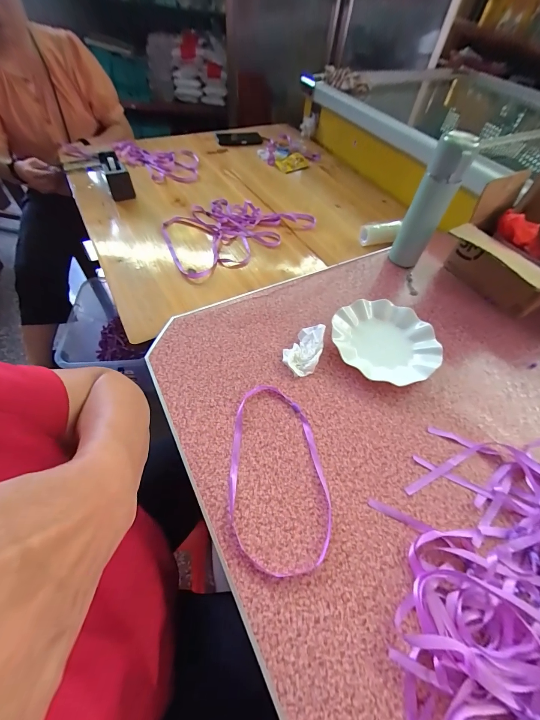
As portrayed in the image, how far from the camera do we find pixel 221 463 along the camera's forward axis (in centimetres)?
39.8

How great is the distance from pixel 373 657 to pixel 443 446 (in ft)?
0.876

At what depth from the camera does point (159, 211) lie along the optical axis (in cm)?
79.8

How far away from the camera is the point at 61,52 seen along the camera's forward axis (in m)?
1.005

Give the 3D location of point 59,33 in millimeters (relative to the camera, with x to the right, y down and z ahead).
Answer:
(-719, -1116, 1002)

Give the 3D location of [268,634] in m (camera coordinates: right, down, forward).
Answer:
(-0.002, 0.285, 0.304)

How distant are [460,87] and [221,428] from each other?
6.397 ft

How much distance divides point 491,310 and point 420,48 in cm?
224.4

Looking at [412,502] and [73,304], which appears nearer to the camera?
[412,502]

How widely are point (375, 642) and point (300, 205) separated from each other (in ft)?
3.408

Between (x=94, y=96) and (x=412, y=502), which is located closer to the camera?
(x=412, y=502)

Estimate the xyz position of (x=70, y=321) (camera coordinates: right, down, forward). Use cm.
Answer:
(-85.0, -16.5, 125.0)

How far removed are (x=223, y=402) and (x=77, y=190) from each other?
81.2 centimetres

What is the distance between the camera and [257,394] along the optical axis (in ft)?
1.518

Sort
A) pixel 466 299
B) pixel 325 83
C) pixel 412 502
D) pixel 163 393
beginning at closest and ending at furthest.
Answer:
1. pixel 412 502
2. pixel 163 393
3. pixel 466 299
4. pixel 325 83

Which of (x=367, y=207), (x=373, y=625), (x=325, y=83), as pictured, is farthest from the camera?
(x=325, y=83)

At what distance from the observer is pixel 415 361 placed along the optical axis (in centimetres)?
49.9

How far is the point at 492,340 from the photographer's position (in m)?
0.561

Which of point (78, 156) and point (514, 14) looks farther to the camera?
point (514, 14)

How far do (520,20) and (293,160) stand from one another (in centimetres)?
126.7

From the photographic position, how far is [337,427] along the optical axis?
0.440 meters

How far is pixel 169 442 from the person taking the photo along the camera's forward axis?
0.594 metres

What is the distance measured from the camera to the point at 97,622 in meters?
0.225
